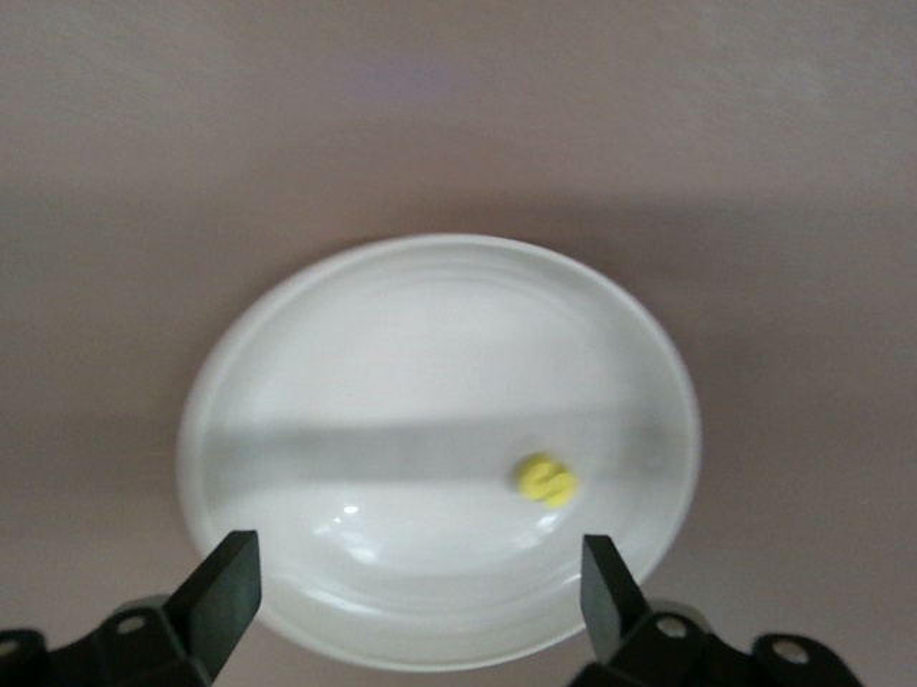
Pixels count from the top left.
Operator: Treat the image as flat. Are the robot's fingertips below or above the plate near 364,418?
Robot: In the image, the robot's fingertips are below the plate near 364,418.
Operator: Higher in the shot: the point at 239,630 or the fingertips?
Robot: The fingertips are higher in the shot.
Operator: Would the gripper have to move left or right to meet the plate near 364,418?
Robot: That's left.
